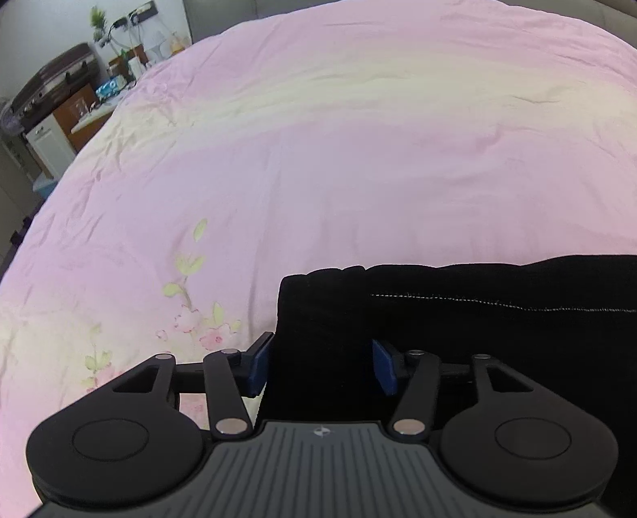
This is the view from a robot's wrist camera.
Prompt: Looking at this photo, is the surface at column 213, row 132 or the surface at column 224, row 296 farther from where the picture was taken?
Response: The surface at column 213, row 132.

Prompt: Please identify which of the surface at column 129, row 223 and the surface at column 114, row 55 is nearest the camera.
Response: The surface at column 129, row 223.

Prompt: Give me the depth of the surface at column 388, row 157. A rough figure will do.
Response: 288 mm.

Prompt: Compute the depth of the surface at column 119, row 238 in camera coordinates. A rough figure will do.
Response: 314 mm.

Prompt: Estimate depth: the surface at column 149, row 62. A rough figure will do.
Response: 1159 mm.

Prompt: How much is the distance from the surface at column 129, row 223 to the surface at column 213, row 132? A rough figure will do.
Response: 177 mm.

